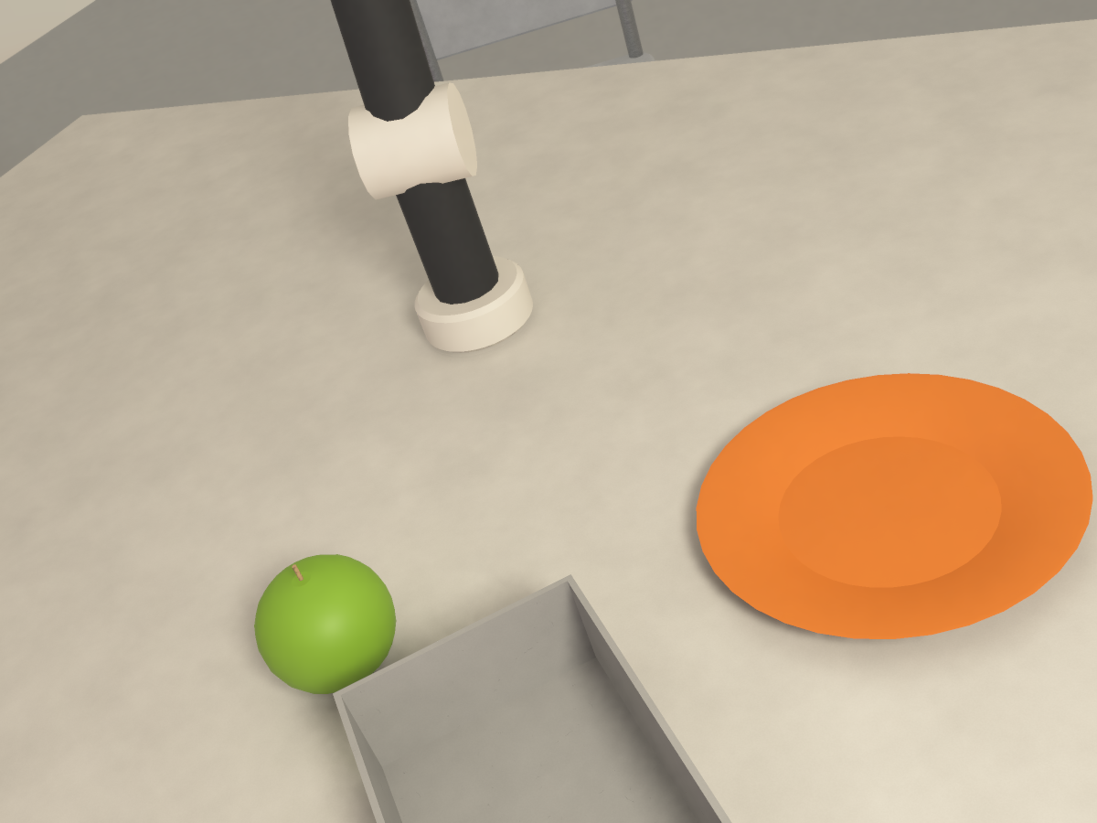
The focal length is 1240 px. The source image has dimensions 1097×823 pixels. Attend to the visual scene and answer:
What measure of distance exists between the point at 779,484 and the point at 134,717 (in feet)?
1.325

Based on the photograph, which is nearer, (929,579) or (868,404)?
(929,579)

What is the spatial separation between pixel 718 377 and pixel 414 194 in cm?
25.1

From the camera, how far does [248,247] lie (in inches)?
47.09

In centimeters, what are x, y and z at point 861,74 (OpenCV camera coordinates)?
(28.6, -30.7, 112.7)

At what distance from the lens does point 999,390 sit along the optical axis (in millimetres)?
722

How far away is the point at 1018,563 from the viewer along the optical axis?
624 mm

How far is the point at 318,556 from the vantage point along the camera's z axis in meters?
0.693

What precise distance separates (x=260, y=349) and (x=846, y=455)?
52.0cm

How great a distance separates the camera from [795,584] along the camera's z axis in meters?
0.656

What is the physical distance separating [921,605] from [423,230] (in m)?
0.453

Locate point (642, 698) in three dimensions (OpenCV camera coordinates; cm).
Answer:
(4.2, 12.9, 55.8)

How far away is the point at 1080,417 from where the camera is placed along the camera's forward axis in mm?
710

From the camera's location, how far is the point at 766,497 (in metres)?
0.719

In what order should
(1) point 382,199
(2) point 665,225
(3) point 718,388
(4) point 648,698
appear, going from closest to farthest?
(4) point 648,698 → (3) point 718,388 → (2) point 665,225 → (1) point 382,199

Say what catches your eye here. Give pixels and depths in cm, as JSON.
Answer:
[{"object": "plate", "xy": [894, 506], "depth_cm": 68.9}]

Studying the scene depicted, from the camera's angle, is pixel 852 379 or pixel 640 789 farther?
pixel 852 379

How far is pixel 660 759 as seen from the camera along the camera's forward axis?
23.51 inches
